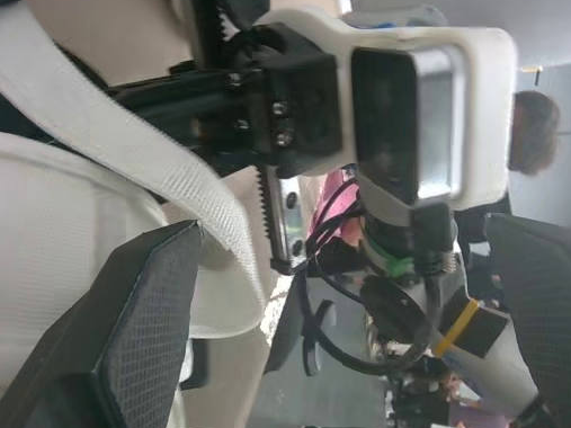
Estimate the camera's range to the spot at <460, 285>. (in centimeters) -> Looking through the camera, the spot at <460, 285> is about 30.7 centimeters away.
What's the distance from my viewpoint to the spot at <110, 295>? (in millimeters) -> Measured from the camera, the spot at <110, 295> is 66 millimeters away.
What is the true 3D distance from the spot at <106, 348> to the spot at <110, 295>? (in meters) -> The distance of the spot at <106, 348> from the spot at <110, 295> is about 0.010 meters.
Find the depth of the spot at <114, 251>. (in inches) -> Looking through the camera, the spot at <114, 251> is about 3.0 inches away.
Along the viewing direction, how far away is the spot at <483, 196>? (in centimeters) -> The spot at <483, 196> sits 11.2 centimeters from the camera.
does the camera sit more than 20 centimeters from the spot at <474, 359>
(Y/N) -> Y
